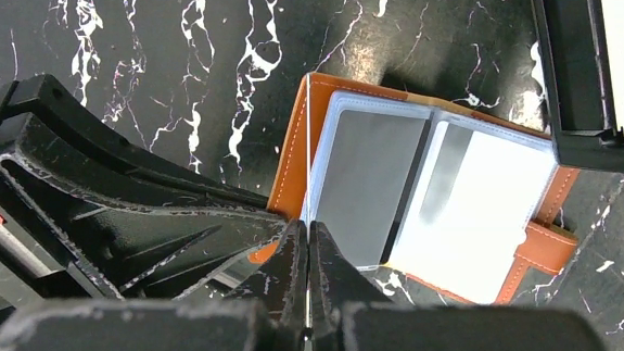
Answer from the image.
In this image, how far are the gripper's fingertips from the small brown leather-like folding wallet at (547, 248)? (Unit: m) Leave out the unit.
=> 0.134
